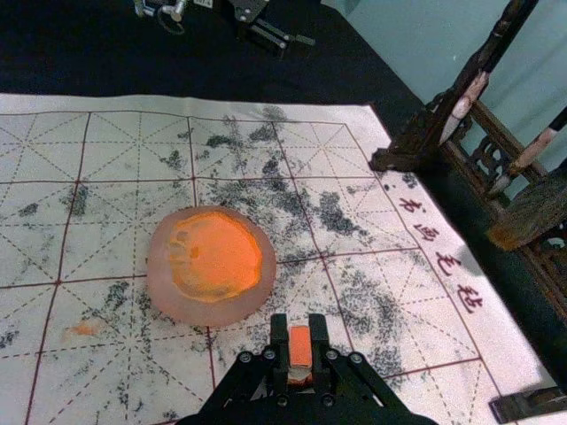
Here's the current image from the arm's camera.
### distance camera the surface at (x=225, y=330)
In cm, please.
24.0 cm.

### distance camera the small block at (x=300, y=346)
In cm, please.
15.2 cm.

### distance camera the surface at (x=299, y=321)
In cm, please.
25.3 cm.

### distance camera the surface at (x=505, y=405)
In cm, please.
22.8 cm.

